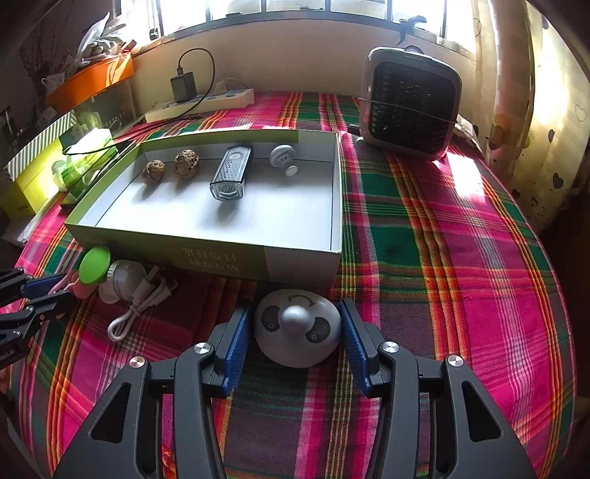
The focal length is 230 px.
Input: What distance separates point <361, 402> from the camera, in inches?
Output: 3.6 in.
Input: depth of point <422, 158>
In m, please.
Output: About 0.231 m.
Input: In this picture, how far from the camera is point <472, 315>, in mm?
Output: About 116 mm.
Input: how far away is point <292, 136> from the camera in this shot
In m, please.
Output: 0.203 m or so.
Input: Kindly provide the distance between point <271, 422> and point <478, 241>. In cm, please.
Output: I'd say 21.3 cm.
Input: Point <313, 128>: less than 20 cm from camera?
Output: nope
